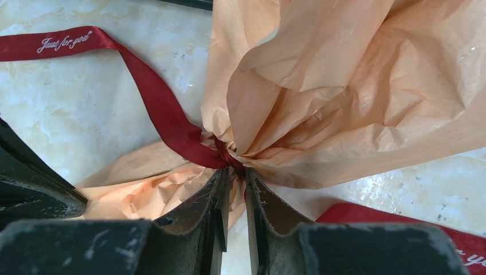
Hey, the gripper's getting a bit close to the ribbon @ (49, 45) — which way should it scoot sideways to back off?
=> Right.
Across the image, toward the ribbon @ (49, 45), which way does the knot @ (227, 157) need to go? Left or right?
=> Left.
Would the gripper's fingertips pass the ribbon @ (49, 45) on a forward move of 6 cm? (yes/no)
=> No.
